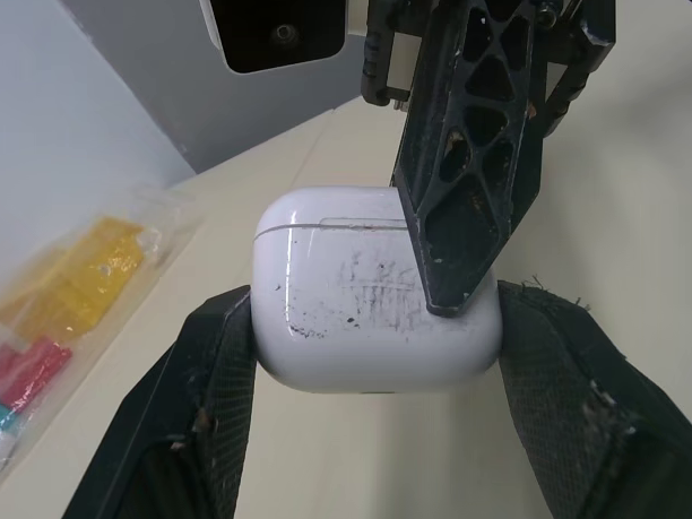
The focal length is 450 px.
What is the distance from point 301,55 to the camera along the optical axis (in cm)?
14.1

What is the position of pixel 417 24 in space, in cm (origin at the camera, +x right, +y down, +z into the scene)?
(1.8, -5.9, 11.2)

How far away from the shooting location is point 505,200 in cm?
8.3

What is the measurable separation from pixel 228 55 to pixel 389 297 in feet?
0.313

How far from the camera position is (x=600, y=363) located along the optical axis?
65mm

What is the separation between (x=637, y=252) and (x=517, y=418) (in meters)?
0.158

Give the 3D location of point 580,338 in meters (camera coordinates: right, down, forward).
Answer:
(0.036, 0.012, 0.069)

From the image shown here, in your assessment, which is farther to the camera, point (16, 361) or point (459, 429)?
point (16, 361)

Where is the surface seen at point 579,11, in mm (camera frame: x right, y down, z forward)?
(54, -58, 103)

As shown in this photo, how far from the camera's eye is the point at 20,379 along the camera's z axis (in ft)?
1.303

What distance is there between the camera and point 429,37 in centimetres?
10.0

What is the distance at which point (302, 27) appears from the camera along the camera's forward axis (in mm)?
133

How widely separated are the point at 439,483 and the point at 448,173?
0.424 ft

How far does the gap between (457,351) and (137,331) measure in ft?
1.324

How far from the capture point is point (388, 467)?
7.11 inches

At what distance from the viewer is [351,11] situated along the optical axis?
0.446ft

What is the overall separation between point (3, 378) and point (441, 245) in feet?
1.531

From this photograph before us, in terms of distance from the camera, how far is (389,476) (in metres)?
0.177

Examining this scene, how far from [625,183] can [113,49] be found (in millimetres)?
836

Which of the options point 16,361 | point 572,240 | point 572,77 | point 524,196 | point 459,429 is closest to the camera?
point 524,196

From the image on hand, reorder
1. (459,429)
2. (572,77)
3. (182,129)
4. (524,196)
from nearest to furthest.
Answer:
1. (524,196)
2. (572,77)
3. (459,429)
4. (182,129)

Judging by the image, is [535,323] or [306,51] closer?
[535,323]

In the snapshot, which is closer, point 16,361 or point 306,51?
point 306,51
